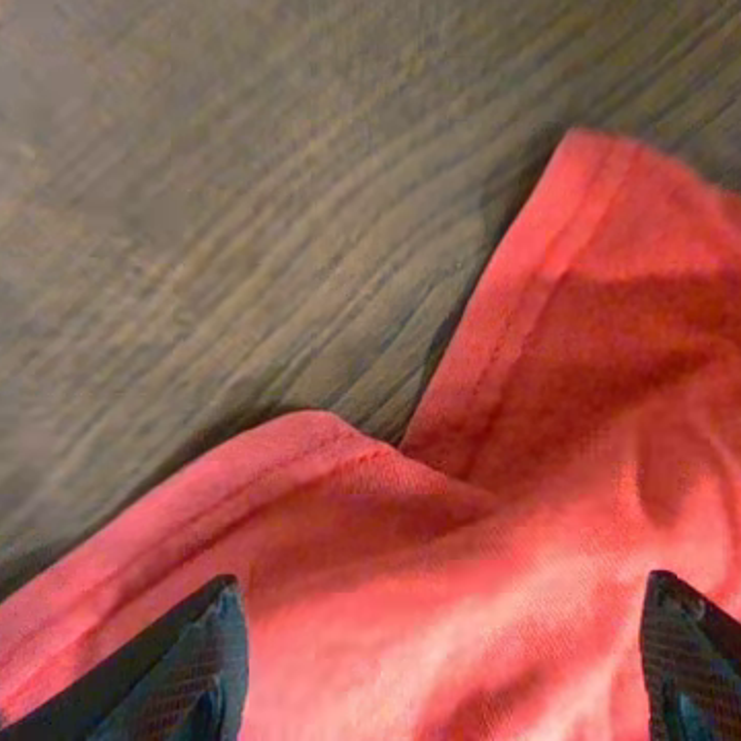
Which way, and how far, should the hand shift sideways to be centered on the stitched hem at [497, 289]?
0.4 inches to the right.
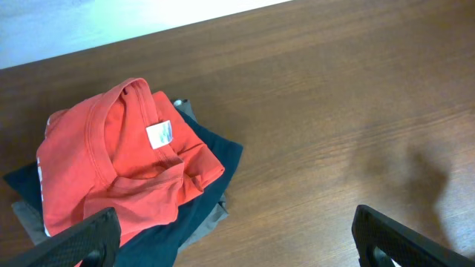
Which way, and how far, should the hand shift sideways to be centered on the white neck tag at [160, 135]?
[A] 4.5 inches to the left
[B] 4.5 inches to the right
[A] 4.5 inches to the left
